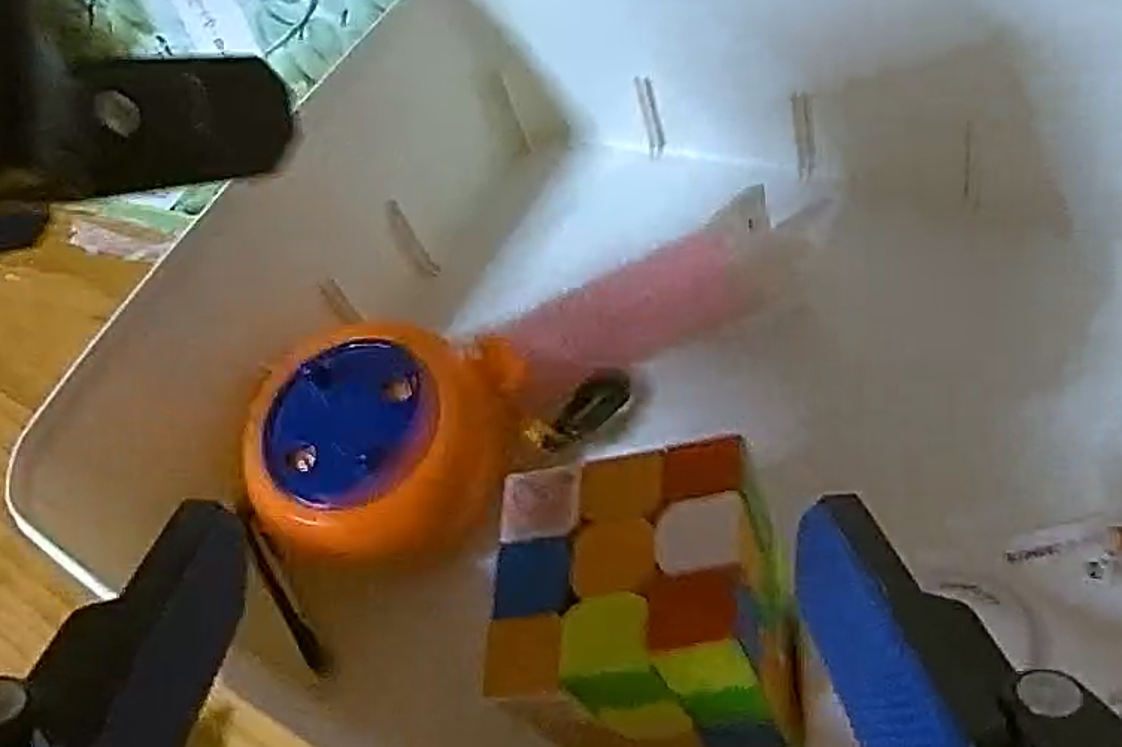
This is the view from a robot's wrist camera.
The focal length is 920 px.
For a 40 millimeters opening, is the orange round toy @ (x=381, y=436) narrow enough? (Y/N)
N
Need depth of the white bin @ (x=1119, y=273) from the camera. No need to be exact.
240 millimeters
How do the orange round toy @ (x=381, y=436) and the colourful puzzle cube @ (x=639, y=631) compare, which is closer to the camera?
the colourful puzzle cube
